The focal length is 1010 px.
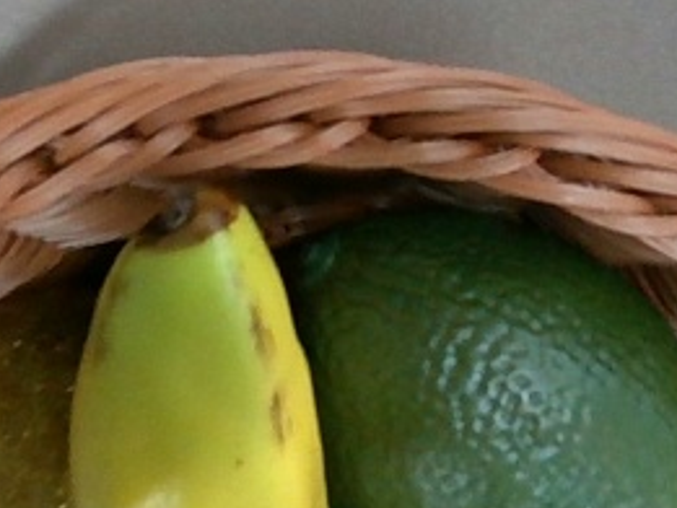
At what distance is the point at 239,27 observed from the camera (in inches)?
7.74

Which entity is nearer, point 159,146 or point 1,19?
point 159,146

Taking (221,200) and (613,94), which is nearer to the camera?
(221,200)

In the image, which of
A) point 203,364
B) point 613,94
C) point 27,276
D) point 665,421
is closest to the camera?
point 203,364

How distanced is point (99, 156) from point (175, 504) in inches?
1.84

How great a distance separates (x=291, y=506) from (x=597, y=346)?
0.174 ft

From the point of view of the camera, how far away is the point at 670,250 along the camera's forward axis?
5.58 inches

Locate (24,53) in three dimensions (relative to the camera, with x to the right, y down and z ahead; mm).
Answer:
(-61, -39, 196)

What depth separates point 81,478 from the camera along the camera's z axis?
135mm

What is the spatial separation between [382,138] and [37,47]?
3.55 inches

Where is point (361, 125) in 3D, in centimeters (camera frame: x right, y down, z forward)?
(0.3, -1.7, 13.5)

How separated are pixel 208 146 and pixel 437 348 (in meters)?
0.045

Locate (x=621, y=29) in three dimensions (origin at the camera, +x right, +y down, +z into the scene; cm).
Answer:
(5.7, -4.5, 20.1)

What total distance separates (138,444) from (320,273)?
0.139 feet

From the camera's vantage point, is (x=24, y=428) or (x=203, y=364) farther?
(x=24, y=428)

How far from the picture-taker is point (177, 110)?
134 millimetres

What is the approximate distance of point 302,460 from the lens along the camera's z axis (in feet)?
0.455

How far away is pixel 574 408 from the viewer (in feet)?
0.491

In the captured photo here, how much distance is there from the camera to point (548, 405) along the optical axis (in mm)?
149

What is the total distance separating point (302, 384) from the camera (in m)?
0.142

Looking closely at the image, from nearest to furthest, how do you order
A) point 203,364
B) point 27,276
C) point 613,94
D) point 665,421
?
point 203,364 < point 665,421 < point 27,276 < point 613,94

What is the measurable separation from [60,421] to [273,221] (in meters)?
0.048

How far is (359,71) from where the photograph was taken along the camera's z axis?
0.134 metres
